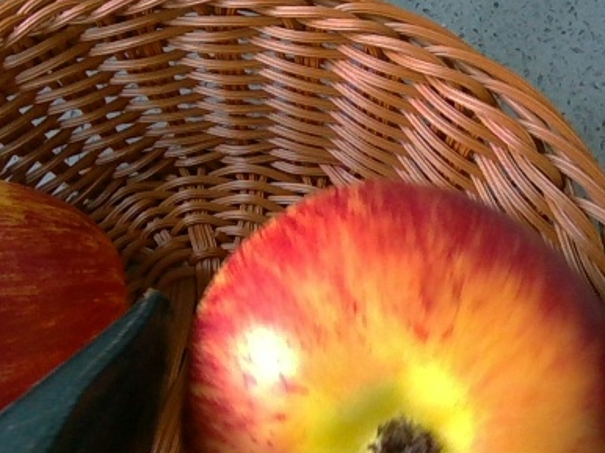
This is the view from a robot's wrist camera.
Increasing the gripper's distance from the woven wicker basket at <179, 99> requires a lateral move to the right.
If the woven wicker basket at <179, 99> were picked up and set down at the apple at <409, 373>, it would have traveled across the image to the right.
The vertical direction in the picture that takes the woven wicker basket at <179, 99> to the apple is down.
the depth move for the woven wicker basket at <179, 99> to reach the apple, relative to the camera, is closer
